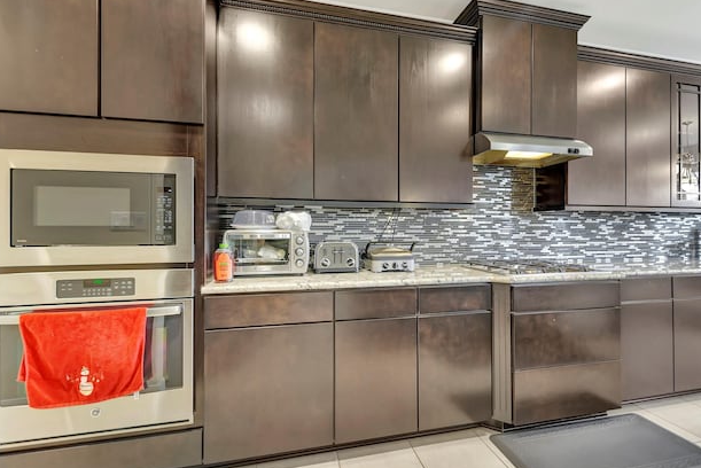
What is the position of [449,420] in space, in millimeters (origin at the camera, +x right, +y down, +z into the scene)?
(552, 1041, 1835)

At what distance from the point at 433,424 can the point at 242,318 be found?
3.91ft

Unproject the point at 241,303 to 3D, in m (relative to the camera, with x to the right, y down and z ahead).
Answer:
(-0.52, 0.33, 1.60)

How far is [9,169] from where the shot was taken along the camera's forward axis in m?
1.39

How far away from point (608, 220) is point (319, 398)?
9.21 feet

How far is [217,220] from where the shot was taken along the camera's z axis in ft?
6.55

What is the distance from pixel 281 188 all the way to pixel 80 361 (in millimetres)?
1205

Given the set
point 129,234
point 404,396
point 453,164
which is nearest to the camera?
point 129,234

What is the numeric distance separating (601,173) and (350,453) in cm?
256

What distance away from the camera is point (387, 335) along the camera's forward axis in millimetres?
1754

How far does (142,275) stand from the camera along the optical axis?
1.50 m

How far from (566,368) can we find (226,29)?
276 centimetres

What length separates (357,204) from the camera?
2038 mm

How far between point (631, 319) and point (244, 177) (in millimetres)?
2613

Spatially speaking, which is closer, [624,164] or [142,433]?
[142,433]

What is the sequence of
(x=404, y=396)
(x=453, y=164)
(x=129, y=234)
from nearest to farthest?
(x=129, y=234) < (x=404, y=396) < (x=453, y=164)

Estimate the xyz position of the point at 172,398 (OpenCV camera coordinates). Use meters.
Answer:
(-0.82, 0.76, 1.54)

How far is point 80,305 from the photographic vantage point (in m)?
1.44

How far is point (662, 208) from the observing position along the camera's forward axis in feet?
8.32

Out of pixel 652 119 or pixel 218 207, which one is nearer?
pixel 218 207

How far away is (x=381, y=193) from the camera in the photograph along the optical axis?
2054mm

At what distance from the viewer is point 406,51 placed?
6.72 ft

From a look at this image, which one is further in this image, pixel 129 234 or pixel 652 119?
pixel 652 119
